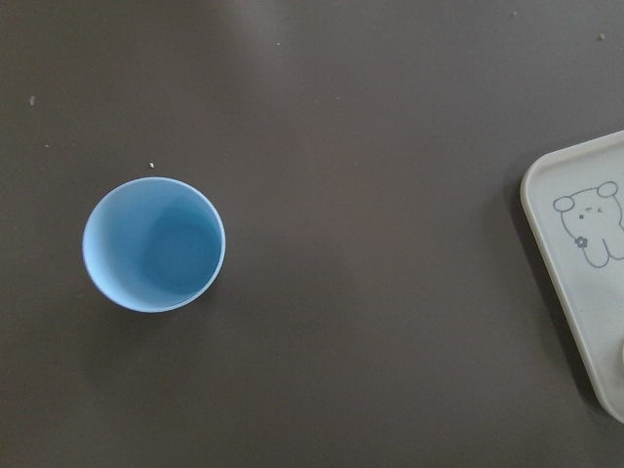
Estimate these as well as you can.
Q1. What's the camera depth reading for point [493, 129]?
[A] 744 millimeters
[B] 363 millimeters
A1. [B] 363 millimeters

Q2. What depth does the camera see point [607, 321] at?
[A] 555 millimeters
[B] 350 millimeters
A2. [B] 350 millimeters

Q3. Depth to point [239, 44], please.
[A] 1107 millimeters
[B] 354 millimeters
[C] 200 millimeters
[D] 626 millimeters
A3. [B] 354 millimeters

Q4. Is it more than 200 millimeters from the camera to point [233, 170]?
[A] No
[B] Yes
A4. [B] Yes

Q5. Where along the depth axis is point [302, 58], counting from the camera?
[A] 357 millimeters
[B] 690 millimeters
A5. [A] 357 millimeters

